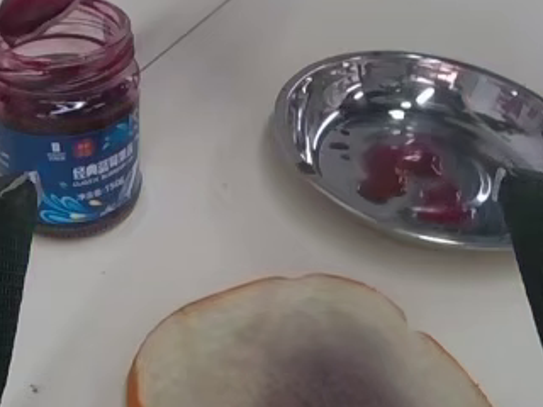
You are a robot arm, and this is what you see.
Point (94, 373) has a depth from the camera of 21.0 centimeters.
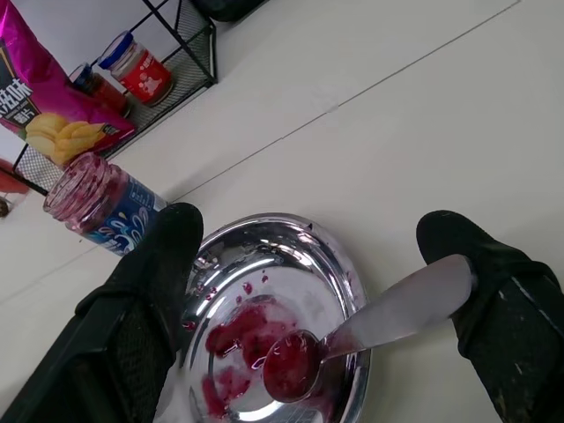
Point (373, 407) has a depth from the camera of 13.6 centimeters.
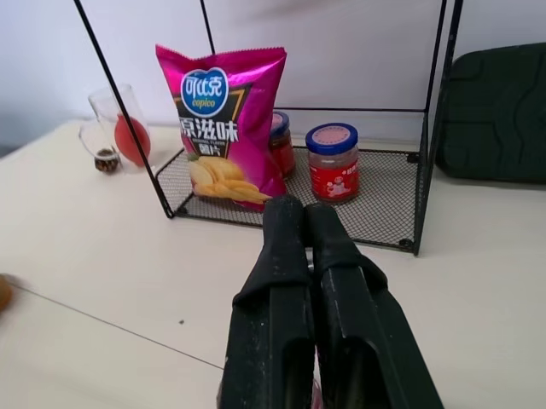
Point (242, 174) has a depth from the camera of 35.5 centimeters.
